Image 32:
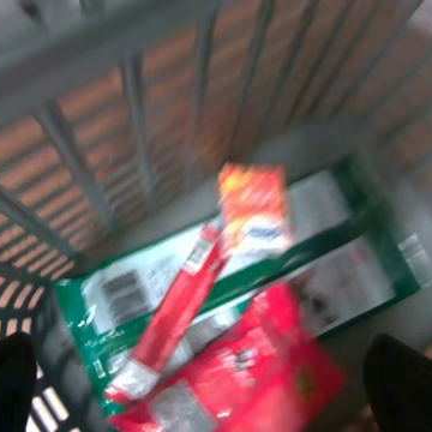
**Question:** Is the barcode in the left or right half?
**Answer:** left

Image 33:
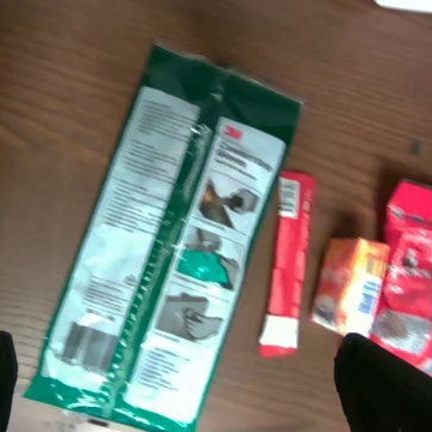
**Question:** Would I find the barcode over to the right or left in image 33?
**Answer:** left

